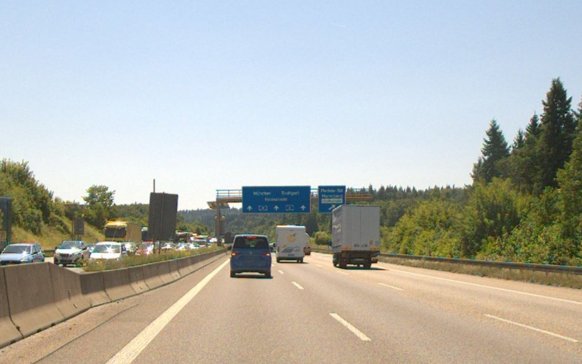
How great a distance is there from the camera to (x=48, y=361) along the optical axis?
12.2 m

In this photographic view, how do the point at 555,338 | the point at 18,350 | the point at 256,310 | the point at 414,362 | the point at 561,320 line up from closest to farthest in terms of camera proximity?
the point at 414,362 < the point at 18,350 < the point at 555,338 < the point at 561,320 < the point at 256,310

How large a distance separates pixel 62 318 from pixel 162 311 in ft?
11.7

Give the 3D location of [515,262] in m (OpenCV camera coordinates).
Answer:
(12.56, 4.28, 53.56)

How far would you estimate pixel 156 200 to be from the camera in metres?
42.6

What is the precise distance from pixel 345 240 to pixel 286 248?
17.4 meters

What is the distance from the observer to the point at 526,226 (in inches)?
2355

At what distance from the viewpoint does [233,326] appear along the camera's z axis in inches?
701

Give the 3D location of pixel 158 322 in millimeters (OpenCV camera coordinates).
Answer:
(-2587, 2624, 18511)

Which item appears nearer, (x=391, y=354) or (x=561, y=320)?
(x=391, y=354)

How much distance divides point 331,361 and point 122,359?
2780mm

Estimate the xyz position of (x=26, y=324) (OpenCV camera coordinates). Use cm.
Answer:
(-438, 224, 1555)

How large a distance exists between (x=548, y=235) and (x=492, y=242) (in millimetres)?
15168

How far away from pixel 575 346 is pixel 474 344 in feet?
5.08

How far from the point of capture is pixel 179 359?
12616 millimetres

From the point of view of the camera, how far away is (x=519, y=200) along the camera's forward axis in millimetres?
71015

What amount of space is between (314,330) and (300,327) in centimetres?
88

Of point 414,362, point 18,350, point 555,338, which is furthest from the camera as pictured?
point 555,338

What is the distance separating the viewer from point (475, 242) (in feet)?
231

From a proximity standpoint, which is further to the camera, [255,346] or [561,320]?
[561,320]

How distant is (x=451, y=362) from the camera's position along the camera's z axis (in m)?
12.7

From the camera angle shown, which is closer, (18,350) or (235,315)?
(18,350)

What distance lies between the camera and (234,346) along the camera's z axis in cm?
1431
